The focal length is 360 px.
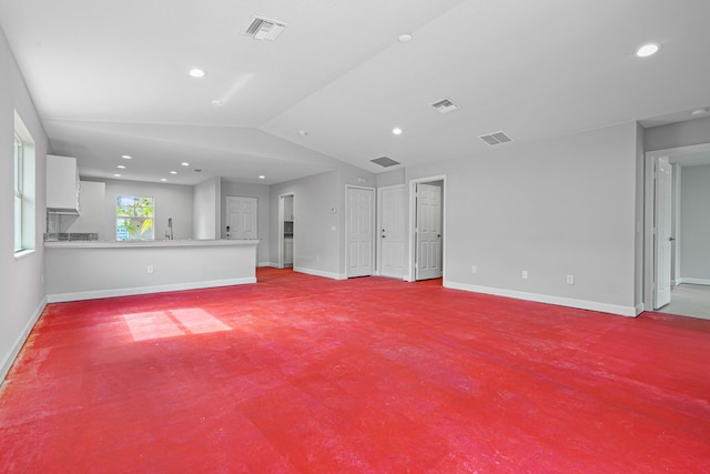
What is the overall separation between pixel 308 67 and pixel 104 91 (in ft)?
7.45

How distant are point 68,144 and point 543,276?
7.62 m

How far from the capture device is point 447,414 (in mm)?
2064

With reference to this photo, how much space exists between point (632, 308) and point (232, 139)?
6329mm

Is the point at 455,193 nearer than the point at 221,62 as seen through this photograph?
No

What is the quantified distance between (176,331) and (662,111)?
234 inches

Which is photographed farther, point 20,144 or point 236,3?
point 20,144

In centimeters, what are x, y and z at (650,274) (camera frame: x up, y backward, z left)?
(-50, -473, -392)

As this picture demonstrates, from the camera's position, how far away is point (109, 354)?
3.04 m

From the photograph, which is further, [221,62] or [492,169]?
[492,169]

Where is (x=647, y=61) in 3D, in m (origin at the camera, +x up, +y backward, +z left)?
(1.66, -3.38, -2.76)

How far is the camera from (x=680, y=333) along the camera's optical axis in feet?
12.3

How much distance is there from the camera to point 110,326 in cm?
390

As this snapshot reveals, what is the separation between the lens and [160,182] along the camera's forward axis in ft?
31.9

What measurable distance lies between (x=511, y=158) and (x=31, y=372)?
6.18 metres

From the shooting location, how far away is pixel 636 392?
2375 mm

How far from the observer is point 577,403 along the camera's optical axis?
2.21 meters

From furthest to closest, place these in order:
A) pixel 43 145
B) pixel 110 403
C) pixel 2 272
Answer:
pixel 43 145 > pixel 2 272 > pixel 110 403

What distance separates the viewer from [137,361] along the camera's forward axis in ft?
9.48

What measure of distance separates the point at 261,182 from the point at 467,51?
7203 millimetres

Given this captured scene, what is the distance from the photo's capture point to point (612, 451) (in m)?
1.73

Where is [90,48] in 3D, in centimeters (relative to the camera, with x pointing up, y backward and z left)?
(154, -292, 217)

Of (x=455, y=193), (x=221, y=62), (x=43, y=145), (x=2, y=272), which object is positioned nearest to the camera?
(x=2, y=272)
